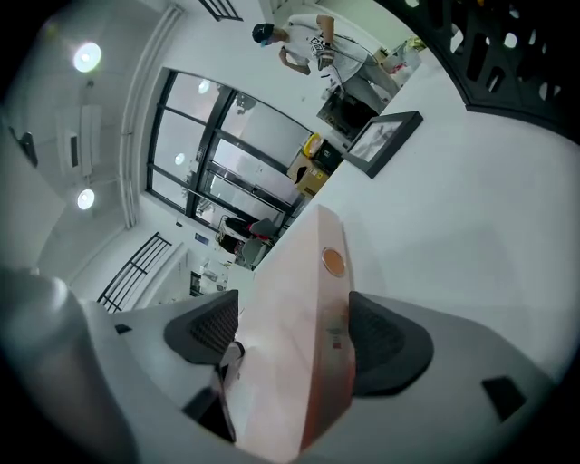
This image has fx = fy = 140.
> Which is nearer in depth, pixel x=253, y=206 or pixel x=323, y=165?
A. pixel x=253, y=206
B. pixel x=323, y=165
B
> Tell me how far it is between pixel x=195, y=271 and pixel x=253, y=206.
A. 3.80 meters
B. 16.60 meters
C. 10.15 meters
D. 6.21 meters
A
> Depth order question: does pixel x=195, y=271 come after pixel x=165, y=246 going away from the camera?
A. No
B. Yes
B
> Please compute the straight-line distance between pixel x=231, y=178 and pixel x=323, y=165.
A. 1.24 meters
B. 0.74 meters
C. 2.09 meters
C
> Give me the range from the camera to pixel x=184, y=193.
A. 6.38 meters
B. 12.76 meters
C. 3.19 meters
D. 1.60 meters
C
